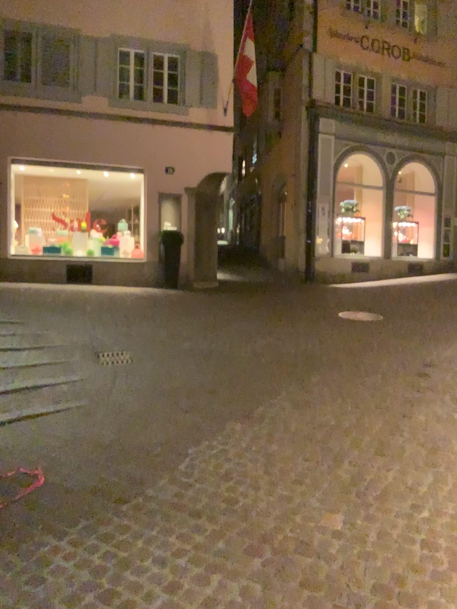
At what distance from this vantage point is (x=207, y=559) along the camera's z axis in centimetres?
244

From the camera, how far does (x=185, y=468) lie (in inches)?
131

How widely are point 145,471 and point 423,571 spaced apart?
1719 millimetres

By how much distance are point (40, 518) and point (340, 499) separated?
166 cm

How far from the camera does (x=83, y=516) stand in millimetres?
2781

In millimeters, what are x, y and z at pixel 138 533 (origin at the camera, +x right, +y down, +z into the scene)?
(-461, 1212, 2635)

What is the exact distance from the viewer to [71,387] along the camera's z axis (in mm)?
4738

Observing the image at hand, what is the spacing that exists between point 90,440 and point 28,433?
486mm

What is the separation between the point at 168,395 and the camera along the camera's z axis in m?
4.64

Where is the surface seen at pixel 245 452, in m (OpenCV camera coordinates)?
(0.12, 1.08, 3.57)

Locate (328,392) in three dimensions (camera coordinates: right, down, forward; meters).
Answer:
(0.94, 0.88, 4.74)

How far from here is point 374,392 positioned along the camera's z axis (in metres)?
4.70

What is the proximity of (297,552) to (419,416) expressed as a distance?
2.08 meters

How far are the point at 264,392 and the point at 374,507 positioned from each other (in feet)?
6.51

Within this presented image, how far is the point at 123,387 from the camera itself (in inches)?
188

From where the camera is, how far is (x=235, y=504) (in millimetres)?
2900

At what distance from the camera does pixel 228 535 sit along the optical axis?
2.62m
